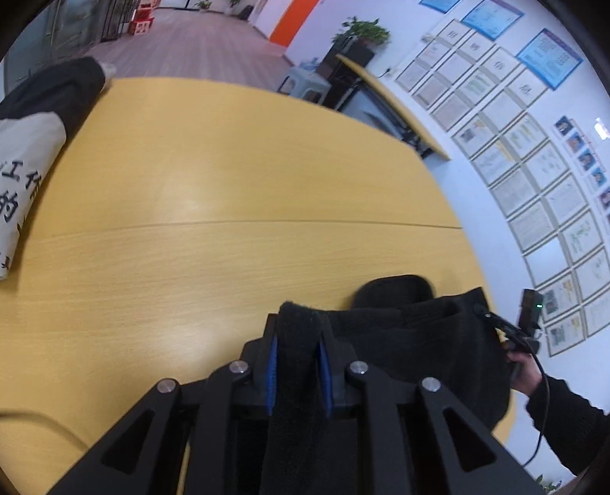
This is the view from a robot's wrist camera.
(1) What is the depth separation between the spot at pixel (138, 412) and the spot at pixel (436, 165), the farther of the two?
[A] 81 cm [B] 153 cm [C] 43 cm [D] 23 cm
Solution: B
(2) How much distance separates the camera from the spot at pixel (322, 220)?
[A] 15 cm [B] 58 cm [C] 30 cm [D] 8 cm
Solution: C
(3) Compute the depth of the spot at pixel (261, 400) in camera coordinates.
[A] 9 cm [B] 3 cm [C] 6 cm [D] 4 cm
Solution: C
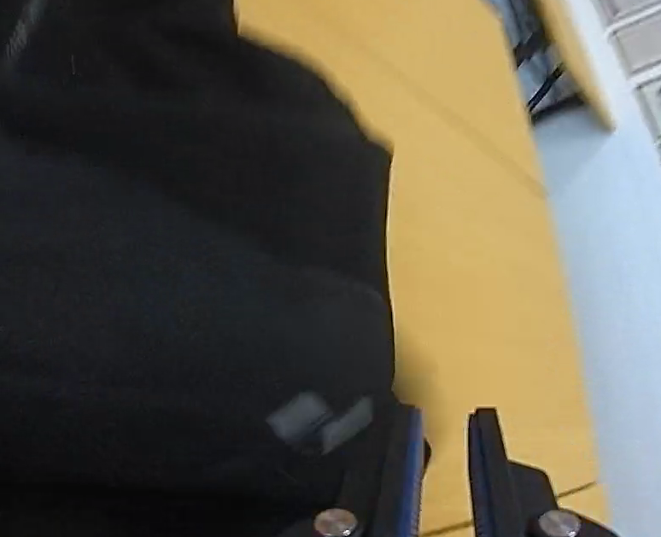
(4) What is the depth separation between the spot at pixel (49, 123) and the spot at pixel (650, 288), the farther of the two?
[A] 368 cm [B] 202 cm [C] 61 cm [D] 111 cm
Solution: D
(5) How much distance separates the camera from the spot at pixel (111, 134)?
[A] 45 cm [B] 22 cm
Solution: B
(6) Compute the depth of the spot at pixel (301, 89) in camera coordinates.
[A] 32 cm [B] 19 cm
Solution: A
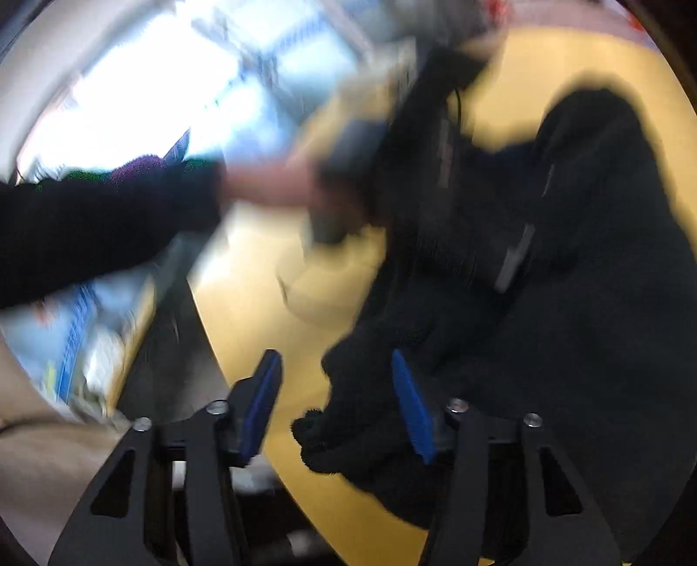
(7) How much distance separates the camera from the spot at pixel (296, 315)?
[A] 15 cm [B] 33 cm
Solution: B
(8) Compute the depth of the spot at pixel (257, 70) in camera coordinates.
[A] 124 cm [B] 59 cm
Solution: A
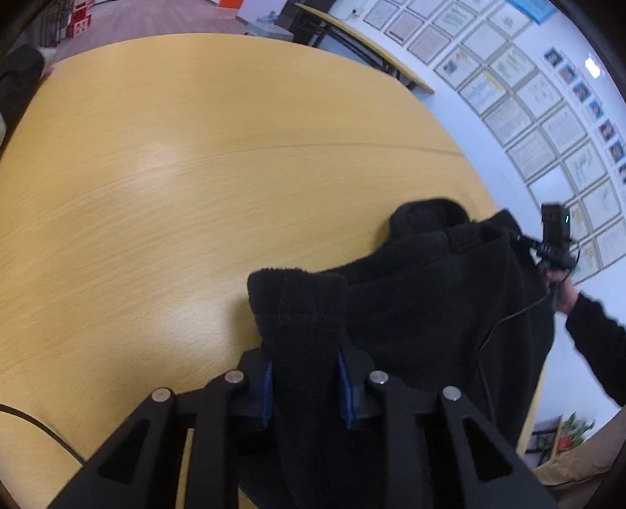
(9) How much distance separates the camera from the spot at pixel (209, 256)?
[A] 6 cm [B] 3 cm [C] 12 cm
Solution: C
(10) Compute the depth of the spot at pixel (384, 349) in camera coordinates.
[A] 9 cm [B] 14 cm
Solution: B
